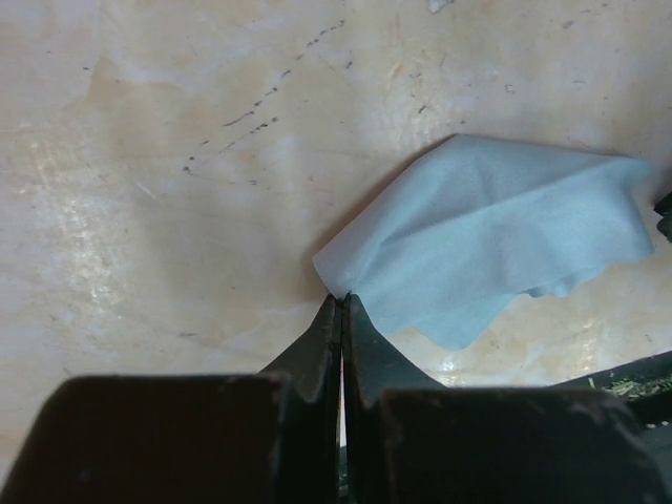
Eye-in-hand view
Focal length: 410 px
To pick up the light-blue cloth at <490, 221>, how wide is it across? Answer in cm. ~6.4 cm.
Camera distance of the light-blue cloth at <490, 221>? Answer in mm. ~146 mm.
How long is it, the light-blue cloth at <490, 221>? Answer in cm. ~11.5 cm.
